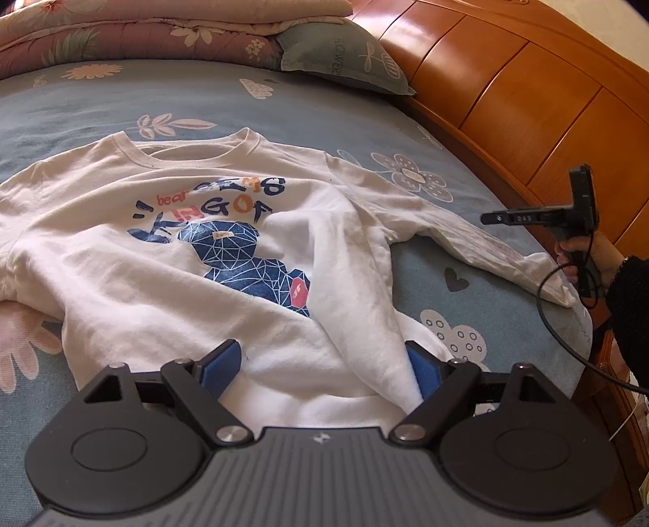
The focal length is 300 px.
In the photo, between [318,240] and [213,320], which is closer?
[213,320]

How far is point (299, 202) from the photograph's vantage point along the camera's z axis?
26.5 centimetres

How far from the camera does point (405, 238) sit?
1.103 ft

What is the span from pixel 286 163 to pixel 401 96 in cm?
74.5

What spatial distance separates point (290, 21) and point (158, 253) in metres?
0.867

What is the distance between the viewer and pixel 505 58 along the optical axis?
57.6cm

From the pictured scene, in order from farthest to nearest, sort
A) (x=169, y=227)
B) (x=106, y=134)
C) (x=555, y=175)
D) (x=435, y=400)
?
(x=555, y=175) → (x=106, y=134) → (x=169, y=227) → (x=435, y=400)

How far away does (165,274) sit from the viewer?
5.91 inches

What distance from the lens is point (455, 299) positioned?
307 millimetres

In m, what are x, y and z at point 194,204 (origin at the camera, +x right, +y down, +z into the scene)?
(-0.115, -0.063, 0.250)

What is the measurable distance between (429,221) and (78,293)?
392 millimetres

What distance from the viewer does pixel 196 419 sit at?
0.209 ft

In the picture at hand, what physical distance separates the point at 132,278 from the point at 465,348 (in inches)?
11.18

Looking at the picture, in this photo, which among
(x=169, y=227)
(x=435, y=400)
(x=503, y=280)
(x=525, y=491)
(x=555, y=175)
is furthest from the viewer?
(x=555, y=175)

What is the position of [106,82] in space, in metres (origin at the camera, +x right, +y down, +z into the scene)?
(-0.415, -0.370, 0.381)

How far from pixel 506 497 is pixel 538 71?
3.063ft

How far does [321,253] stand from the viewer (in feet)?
0.584

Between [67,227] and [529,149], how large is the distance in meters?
0.868

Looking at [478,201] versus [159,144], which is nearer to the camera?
[159,144]

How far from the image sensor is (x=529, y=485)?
0.037 metres

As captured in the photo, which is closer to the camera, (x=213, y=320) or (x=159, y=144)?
(x=213, y=320)

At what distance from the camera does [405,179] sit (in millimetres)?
476

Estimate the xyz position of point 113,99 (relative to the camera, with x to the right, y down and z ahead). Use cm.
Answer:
(-34.1, -28.7, 34.5)
